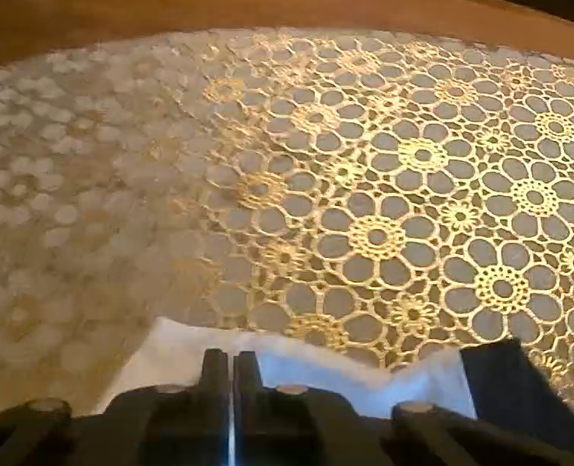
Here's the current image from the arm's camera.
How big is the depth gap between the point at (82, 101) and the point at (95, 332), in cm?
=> 7.7
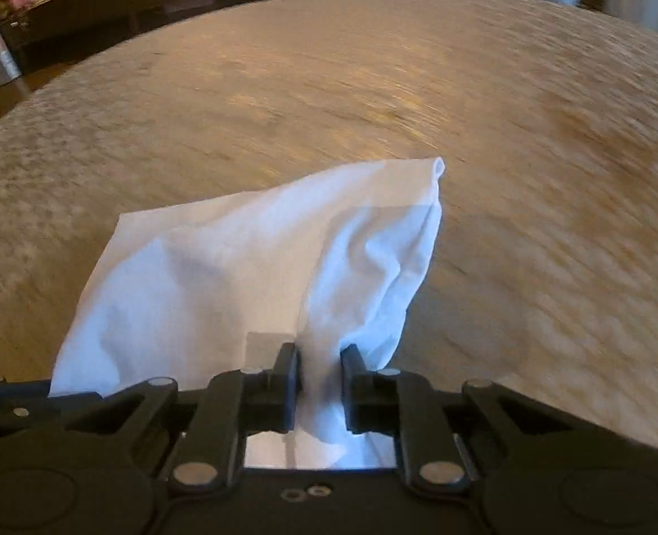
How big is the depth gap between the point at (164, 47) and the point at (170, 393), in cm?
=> 30.2
